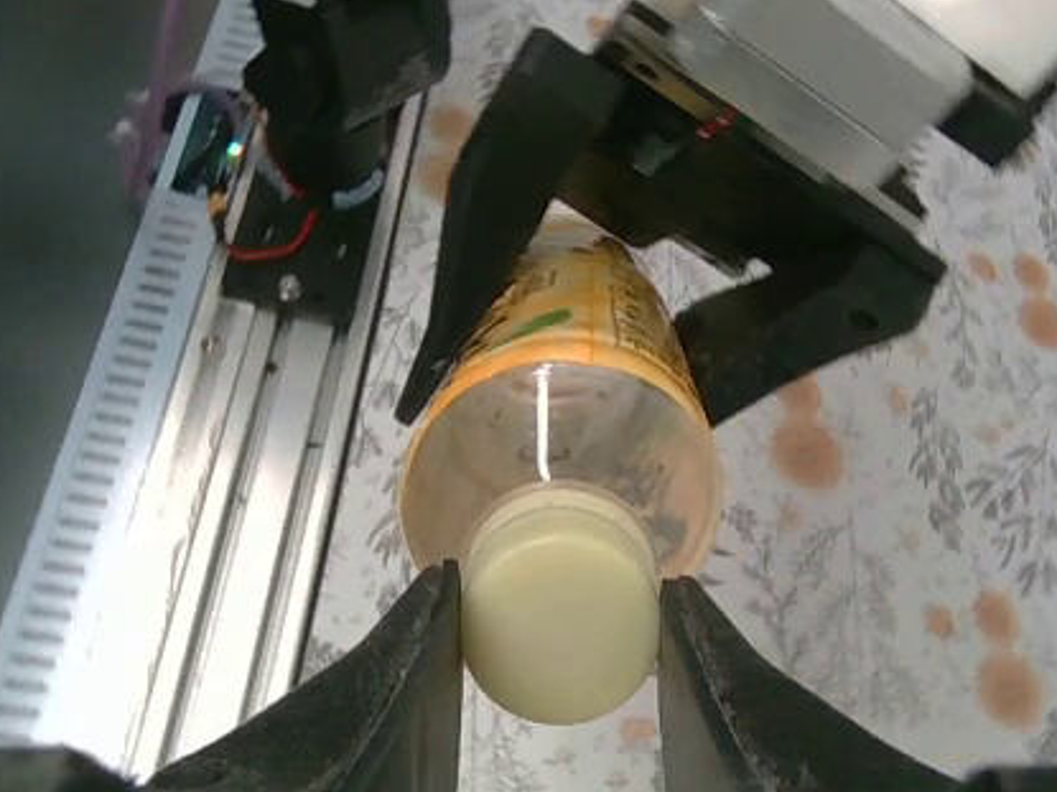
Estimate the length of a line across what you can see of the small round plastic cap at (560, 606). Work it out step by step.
True size ≈ 3.5 cm
Edge pixels: (560, 487), (560, 724)
Size in pixels = 724 − 487 = 237 px
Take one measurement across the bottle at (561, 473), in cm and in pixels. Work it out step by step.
True size ≈ 5.8 cm
Edge pixels: (430, 408), (711, 548)
Size in pixels = √((711 − 430)² + (548 − 408)²) = 314 px
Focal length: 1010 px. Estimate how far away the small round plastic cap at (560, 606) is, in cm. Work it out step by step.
Distance = focal length × true size / size in pixels = 1010 × 3.5 / 237 = 14.9 cm
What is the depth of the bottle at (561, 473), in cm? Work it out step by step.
Distance = focal length × true size / size in pixels = 1010 × 5.8 / 314 = 18.7 cm
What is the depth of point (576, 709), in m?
0.146
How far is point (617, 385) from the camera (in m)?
0.176
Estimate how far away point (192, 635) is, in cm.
46.3
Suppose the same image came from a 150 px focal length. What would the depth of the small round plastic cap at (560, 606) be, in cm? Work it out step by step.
Distance = focal length × true size / size in pixels = 150 × 3.5 / 237 = 2.2 cm
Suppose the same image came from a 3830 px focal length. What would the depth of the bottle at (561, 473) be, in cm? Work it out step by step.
Distance = focal length × true size / size in pixels = 3830 × 5.8 / 314 = 70.7 cm
